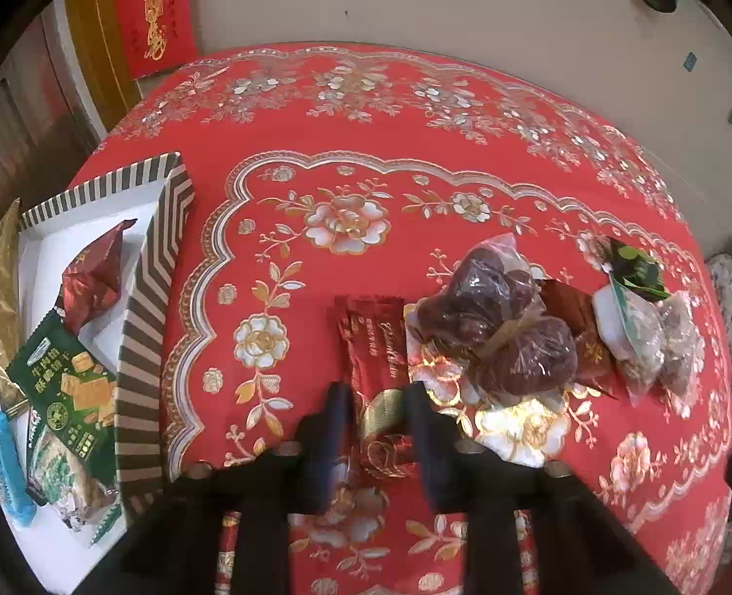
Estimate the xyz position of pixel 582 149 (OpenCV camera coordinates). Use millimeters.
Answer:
(265, -189, 268)

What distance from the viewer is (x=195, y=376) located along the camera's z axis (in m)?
0.125

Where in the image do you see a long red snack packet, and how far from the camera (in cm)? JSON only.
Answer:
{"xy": [374, 354], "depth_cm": 13.1}

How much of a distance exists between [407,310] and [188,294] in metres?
0.118

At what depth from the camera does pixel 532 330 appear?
10.9cm

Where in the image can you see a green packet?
[68,383]

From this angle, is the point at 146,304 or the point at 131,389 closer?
the point at 131,389

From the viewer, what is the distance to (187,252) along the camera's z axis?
15.4cm

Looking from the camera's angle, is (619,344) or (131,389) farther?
(619,344)

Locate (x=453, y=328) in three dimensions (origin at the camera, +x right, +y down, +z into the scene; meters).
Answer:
(0.038, 0.013, 0.128)

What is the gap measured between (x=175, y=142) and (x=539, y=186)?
318 millimetres

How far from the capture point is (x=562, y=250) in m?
0.184

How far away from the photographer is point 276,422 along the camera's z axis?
121 millimetres

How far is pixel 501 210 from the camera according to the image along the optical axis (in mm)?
192

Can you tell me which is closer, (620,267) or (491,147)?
(620,267)

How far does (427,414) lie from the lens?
3.76 inches

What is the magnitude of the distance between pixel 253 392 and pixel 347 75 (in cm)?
32.3

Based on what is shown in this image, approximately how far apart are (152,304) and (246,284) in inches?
2.02

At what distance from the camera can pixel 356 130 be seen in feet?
0.704

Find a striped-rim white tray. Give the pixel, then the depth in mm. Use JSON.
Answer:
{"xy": [146, 290], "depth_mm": 114}
